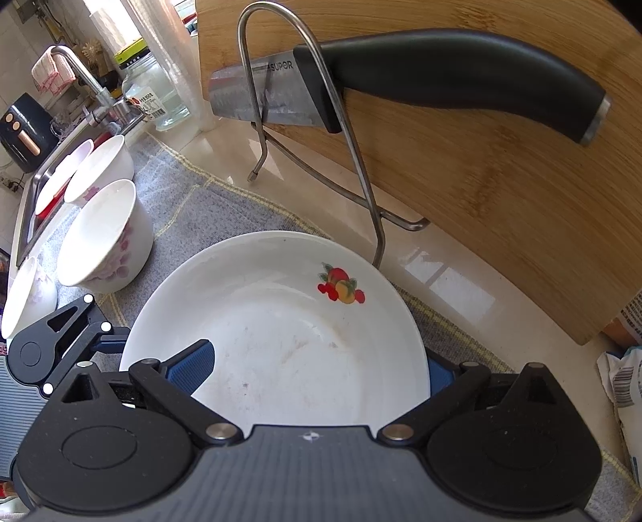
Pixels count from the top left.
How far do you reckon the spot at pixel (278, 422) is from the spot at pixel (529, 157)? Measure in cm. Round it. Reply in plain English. I get 16 cm.
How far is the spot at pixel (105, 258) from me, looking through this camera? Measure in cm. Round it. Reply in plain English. About 18 cm.
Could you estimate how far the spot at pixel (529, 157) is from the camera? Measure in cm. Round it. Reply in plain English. 7 cm from the camera.
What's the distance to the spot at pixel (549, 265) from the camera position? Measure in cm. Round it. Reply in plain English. Close to 8 cm.
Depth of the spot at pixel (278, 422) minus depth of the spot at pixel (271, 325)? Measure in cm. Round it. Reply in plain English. Depth difference is -3 cm.
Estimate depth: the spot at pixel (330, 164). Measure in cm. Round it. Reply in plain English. About 22 cm.
